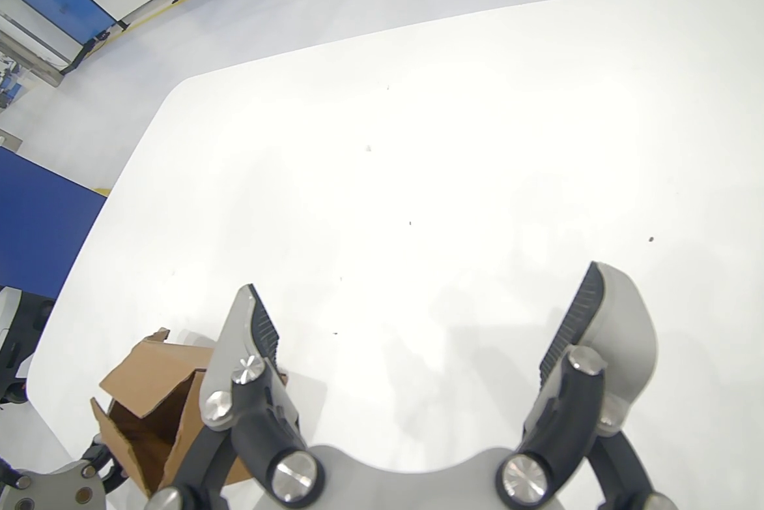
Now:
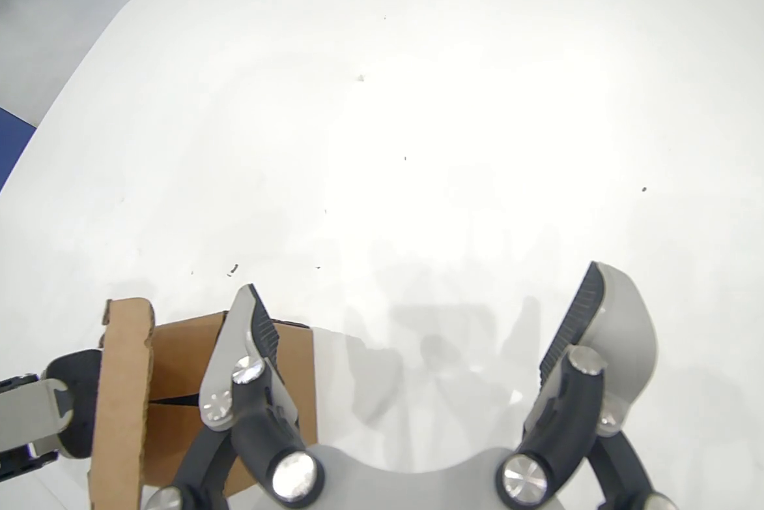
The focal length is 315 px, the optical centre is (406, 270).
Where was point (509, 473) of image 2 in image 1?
on the gripper
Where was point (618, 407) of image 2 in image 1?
on the gripper
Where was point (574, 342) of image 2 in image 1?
on the gripper
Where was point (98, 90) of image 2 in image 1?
[152, 174]
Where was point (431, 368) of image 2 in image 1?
[441, 435]
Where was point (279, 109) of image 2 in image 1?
[299, 183]
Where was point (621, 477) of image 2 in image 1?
on the gripper
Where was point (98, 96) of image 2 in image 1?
[152, 178]
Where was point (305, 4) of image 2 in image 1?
[318, 83]
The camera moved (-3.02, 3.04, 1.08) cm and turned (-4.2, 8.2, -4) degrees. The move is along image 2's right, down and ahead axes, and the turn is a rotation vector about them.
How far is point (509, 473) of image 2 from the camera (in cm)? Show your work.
Same point in image 1: it moves with the camera, so can't triangulate
Depth ≈ 5.6 cm
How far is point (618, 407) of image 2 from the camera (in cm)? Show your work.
Same point in image 1: it moves with the camera, so can't triangulate
Depth ≈ 7.8 cm
